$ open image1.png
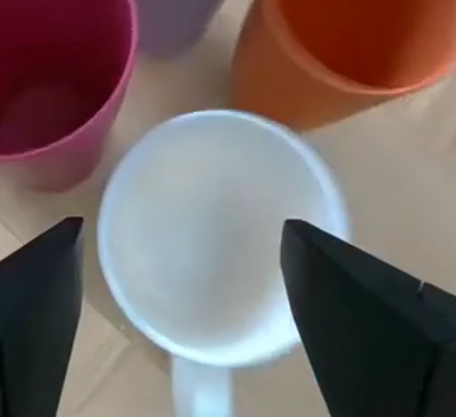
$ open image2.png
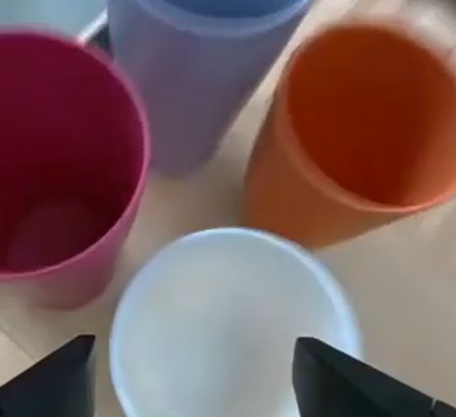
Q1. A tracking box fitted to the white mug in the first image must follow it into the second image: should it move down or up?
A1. Down

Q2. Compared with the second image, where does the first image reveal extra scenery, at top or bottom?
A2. Bottom

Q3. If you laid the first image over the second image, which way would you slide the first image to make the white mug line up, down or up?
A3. Down

